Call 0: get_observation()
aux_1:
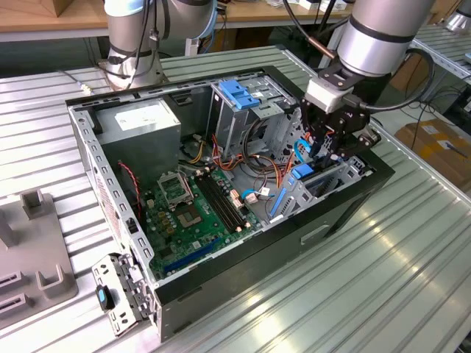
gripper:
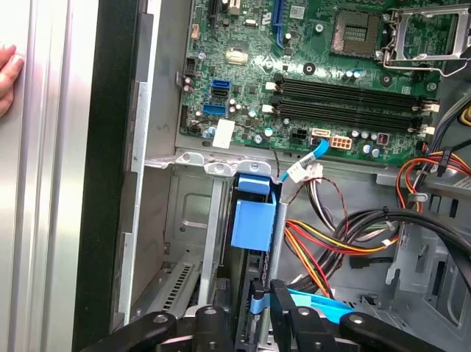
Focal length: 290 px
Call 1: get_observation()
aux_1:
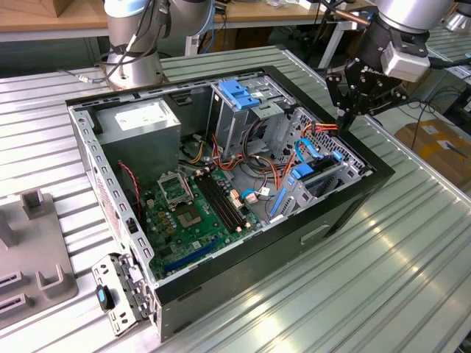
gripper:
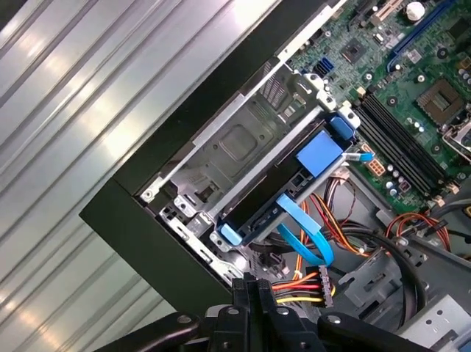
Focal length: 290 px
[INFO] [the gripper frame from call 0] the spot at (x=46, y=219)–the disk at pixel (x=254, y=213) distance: 0.285 m
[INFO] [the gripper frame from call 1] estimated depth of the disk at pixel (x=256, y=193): 0.205 m
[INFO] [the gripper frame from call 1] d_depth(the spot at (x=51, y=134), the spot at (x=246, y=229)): 0.156 m
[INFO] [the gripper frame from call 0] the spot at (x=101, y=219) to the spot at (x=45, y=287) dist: 0.271 m
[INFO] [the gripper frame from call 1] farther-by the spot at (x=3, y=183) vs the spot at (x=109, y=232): 0.180 m
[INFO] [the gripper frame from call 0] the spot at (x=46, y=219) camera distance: 0.327 m
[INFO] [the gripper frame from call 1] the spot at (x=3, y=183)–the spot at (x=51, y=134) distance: 0.092 m
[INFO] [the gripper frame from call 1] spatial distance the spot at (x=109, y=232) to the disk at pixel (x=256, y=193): 0.102 m
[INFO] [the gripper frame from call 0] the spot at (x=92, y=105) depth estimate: 0.136 m
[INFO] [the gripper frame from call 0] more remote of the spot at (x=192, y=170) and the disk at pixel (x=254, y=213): the spot at (x=192, y=170)
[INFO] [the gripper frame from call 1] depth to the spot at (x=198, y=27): 0.346 m
